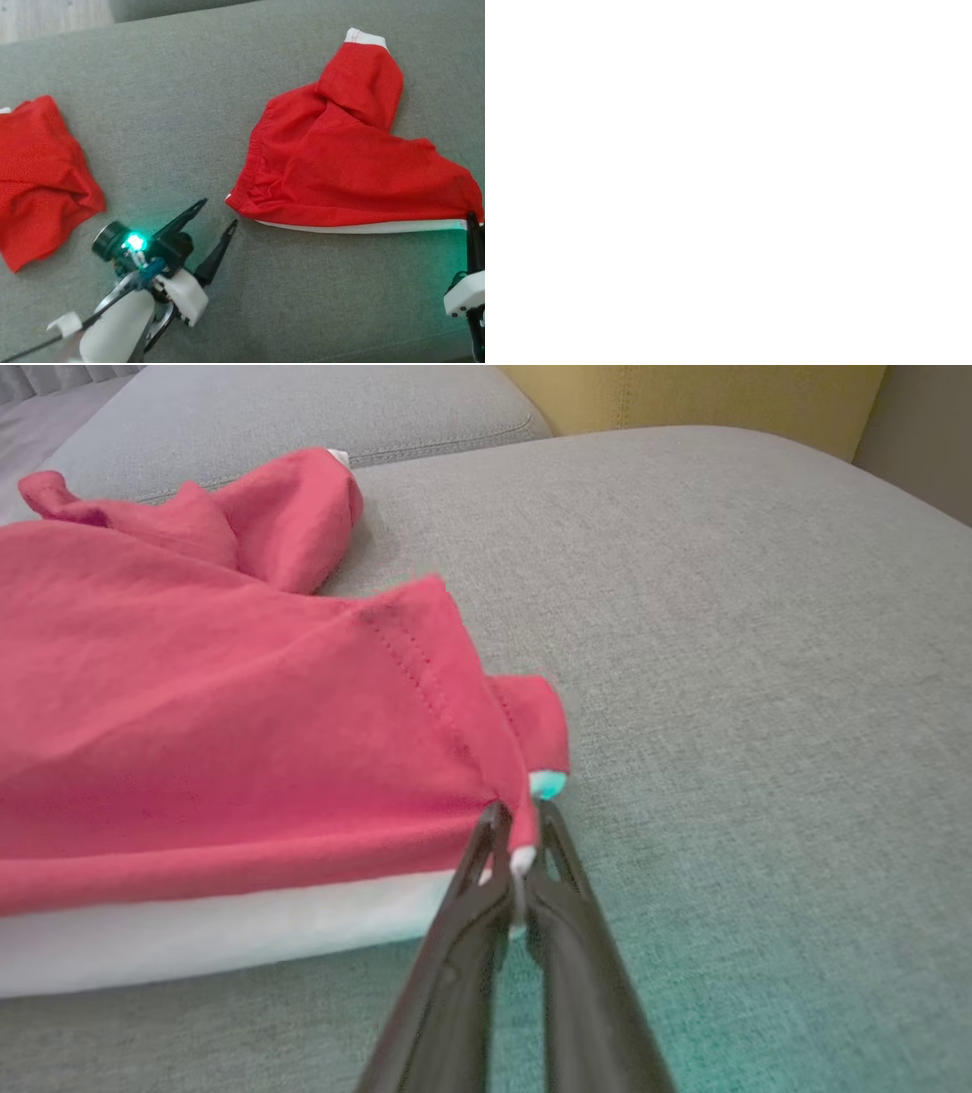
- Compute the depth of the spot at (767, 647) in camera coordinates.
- The distance from the camera to the spot at (767, 647) is 18.5 cm.
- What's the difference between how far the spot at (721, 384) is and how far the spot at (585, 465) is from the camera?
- The range offset of the spot at (721, 384) beyond the spot at (585, 465) is 14.8 cm.
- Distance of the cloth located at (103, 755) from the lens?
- From the viewpoint of this photo, the cloth located at (103, 755) is 12.3 cm away.
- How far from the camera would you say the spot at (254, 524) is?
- In this image, the depth of the spot at (254, 524) is roughly 23.1 cm.
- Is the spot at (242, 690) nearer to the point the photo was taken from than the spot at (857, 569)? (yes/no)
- Yes.
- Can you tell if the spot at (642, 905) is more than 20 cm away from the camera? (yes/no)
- No.
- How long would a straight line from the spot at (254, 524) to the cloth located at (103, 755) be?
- The cloth located at (103, 755) lies at a distance from the spot at (254, 524) of about 14.2 cm.
